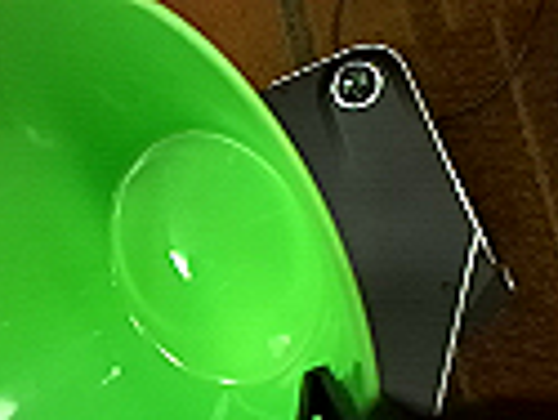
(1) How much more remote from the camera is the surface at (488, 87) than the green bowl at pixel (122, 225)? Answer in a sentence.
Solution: With the green bowl at pixel (122, 225) set to zero depth, the surface at (488, 87) sits at 19.6 in.
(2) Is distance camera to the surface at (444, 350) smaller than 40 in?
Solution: Yep.
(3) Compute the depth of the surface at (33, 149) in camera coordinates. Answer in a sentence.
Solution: From the look of it, the surface at (33, 149) is 6.3 in from the camera.
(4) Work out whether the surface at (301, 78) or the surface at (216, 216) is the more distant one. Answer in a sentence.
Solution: Given the surface at (301, 78) and the surface at (216, 216), the farther one from the lens is the surface at (301, 78).
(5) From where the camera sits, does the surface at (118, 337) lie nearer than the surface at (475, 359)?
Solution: Yep.
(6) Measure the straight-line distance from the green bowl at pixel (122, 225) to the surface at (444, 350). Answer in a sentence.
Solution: The green bowl at pixel (122, 225) and the surface at (444, 350) are 15.6 in apart.
